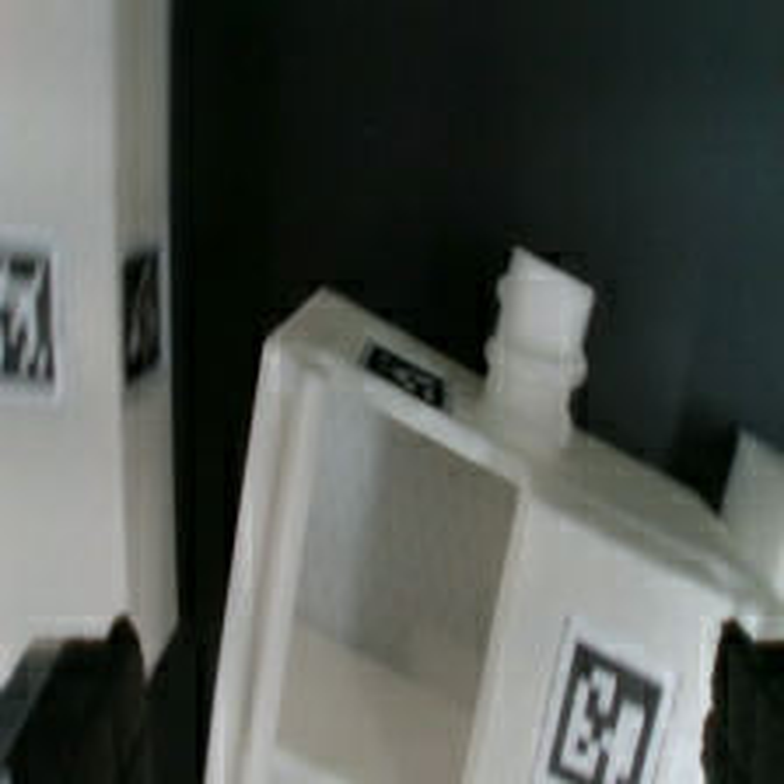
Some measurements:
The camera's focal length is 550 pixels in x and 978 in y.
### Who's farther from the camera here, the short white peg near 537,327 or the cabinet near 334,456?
The cabinet

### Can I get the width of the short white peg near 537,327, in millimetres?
About 22 millimetres

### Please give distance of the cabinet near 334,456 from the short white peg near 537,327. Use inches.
About 2.9 inches

